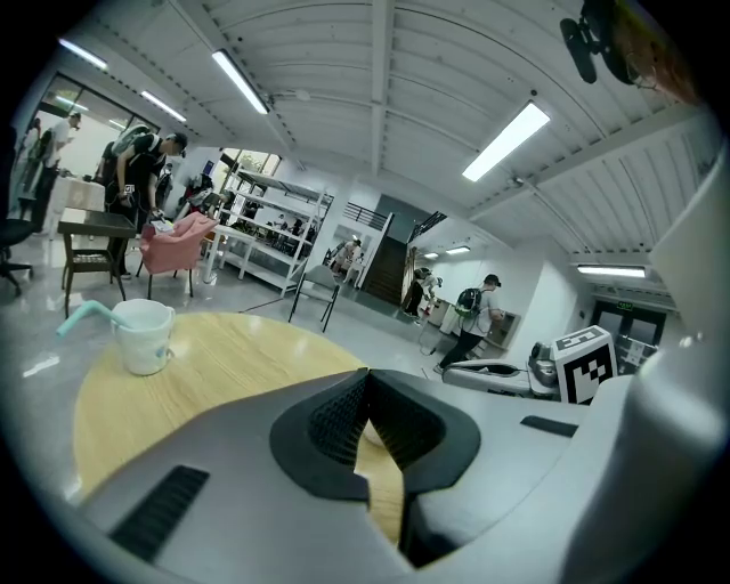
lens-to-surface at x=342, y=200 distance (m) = 3.08
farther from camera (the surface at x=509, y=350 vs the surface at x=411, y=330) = surface at x=411, y=330
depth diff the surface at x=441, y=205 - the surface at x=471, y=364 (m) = 2.85
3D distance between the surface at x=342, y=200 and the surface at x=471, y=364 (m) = 3.46
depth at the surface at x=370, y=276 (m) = 4.36
